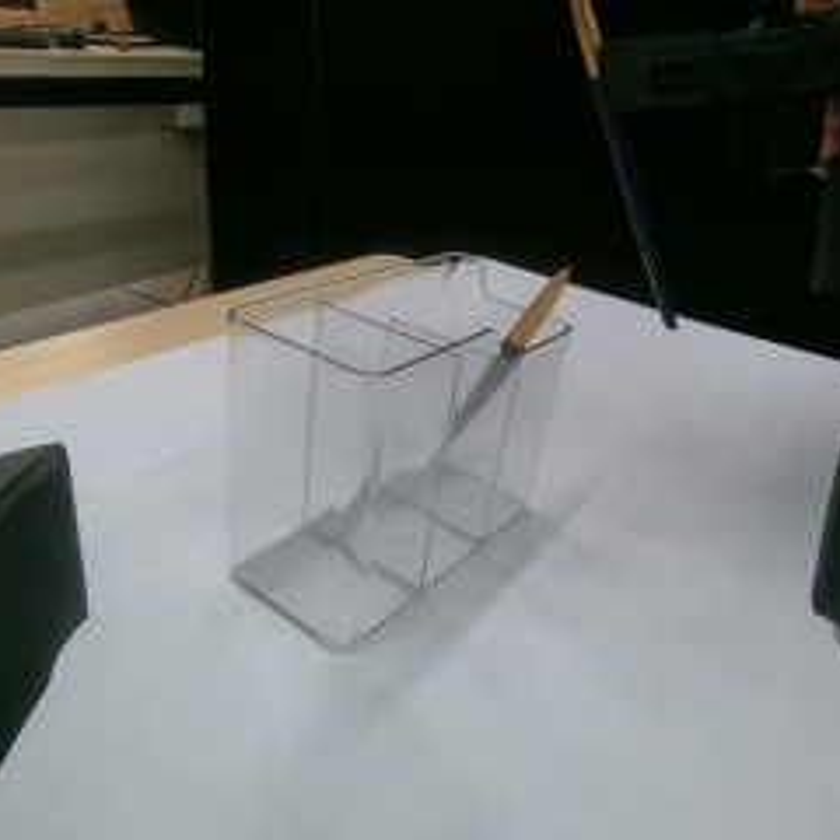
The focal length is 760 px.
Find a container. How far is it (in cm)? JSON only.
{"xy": [383, 456], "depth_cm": 22.0}
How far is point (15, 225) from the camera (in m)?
1.56
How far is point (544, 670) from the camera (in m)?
0.25
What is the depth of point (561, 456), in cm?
38.1
